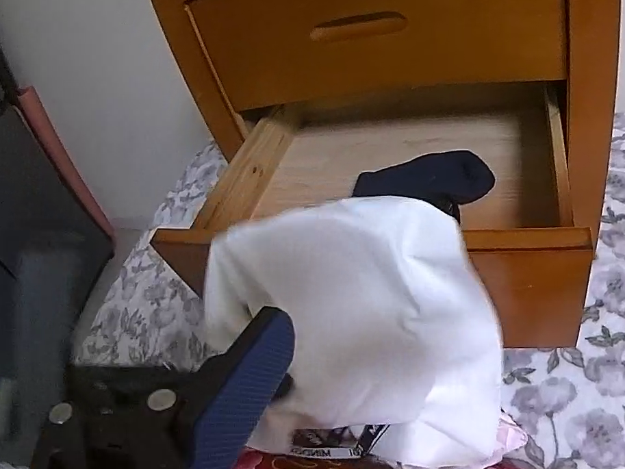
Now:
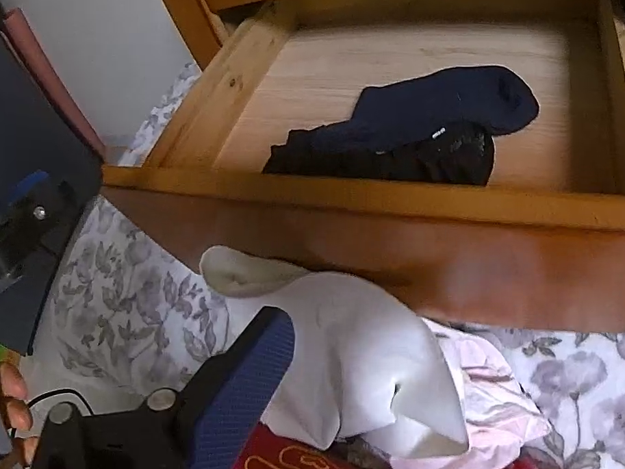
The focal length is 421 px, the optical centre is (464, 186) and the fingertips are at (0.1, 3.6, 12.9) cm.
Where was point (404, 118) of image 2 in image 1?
[392, 194]
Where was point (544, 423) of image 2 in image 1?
[522, 434]
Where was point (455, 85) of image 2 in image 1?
[430, 168]
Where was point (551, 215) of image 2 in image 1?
[483, 242]
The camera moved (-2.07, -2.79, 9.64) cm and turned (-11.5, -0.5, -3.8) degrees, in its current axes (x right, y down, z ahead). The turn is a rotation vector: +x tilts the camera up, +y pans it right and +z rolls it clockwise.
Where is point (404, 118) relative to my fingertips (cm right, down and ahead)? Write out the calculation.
Same point in image 1: (392, 194)
Lens distortion: too large to triangulate
Estimated depth ≈ 30.9 cm
Right of the camera = (x - centre x) × depth / focal length = (404 - 464) × 30.9 / 421 = -4.4 cm
Down from the camera = (y - centre y) × depth / focal length = (118 - 186) × 30.9 / 421 = -5.0 cm
From the fingertips = (right, down, depth) - fingertips = (-4.4, -5.0, 30.9) - (0.1, 3.6, 12.9) = (-4.5, -8.6, 18.0) cm
Would the fingertips close on that exact spot? no
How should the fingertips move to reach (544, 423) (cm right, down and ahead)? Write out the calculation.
Same point in image 1: (522, 434)
Lens distortion: large, but it has little effect on this depth
Corrected for the turn = (522, 434) rotated by (11.5, 0.5, 3.8) degrees = (508, 334)
Parallax in y = 334 - 423 = -89 px
Pixels from centre = 334 - 186 = 148 px
Depth = (focal length × move down - pixels from centre × move ahead) / parallax = (421 × (-2.79) - 148 × 9.64) / (-89) = (-1174.59 - 1426.72) / (-89) = -2601.31 / (-89) = 29.2 cm
Right of the camera ≈ 6.3 cm
Down from the camera ≈ 18.8 cm
From the fingertips = (right, down, depth) - fingertips = (6.3, 18.8, 29.2) - (0.1, 3.6, 12.9) = (6.2, 15.2, 16.3) cm
Would the fingertips close on that exact spot? no
